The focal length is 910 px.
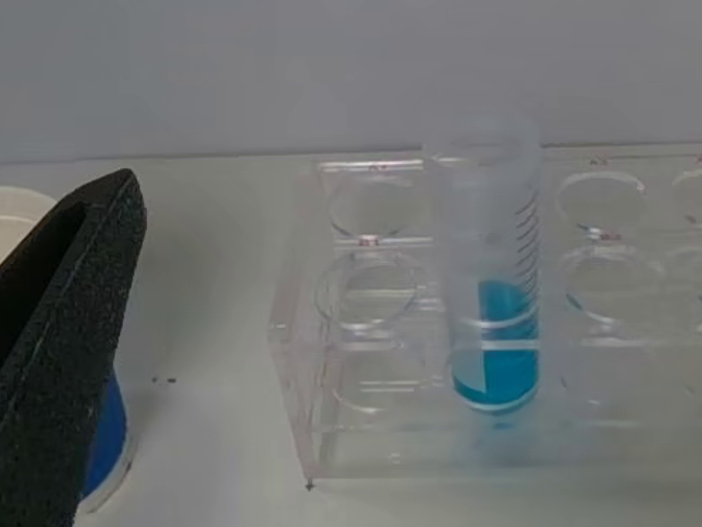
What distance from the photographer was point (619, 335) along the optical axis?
0.297 meters

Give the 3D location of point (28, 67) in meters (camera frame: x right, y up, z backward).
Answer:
(-0.145, 0.089, -0.422)

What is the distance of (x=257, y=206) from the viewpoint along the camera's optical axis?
438 millimetres

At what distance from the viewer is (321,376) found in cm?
31.6

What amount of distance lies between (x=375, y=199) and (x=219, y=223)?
0.394 ft

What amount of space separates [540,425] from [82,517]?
0.534 ft

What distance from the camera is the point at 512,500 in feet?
1.014

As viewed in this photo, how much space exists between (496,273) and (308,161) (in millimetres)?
206

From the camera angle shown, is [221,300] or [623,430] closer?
[623,430]

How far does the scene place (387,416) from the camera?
323 millimetres

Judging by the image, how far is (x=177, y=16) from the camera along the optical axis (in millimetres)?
395

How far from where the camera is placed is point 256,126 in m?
0.436

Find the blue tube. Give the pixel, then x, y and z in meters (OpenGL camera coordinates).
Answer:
[495, 314], at (0.042, -0.014, -0.261)

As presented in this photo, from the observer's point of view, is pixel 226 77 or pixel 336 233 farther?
pixel 226 77

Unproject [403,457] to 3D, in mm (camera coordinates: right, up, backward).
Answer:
(19, -69, -327)

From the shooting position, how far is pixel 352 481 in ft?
1.062

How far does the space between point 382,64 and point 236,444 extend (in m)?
0.175
